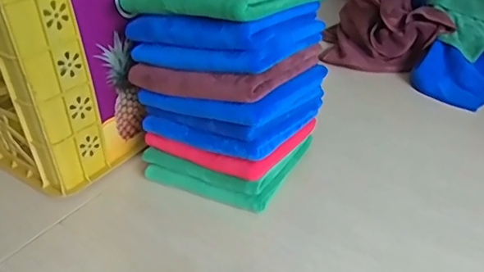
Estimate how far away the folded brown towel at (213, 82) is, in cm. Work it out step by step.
Opposite edges: (128, 81), (318, 60)
Physical size ≈ 22.7 cm
Size in pixels = sqrt((318 - 128)^2 + (81 - 60)^2) = 191 px
Focal length ≈ 480 px
Depth = focal length * physical size / size in pixels = 480 * 22.7 / 191 = 57.0 cm
